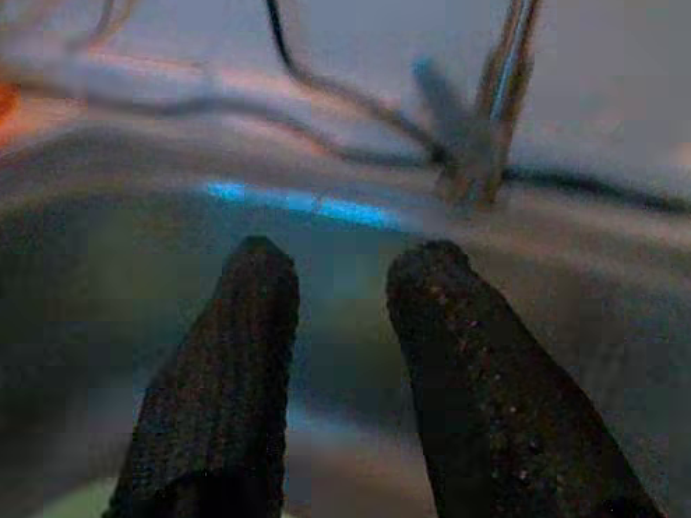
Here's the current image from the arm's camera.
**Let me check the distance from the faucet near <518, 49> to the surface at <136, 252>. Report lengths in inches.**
9.8 inches.

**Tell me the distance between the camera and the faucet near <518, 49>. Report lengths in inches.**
12.3 inches.

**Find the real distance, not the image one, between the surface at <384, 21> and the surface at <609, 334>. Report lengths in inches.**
9.2 inches.

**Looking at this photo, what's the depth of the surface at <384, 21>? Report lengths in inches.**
14.1 inches.

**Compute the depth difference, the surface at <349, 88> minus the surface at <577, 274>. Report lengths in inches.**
2.7 inches.

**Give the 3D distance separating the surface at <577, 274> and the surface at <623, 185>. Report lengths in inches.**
4.3 inches.

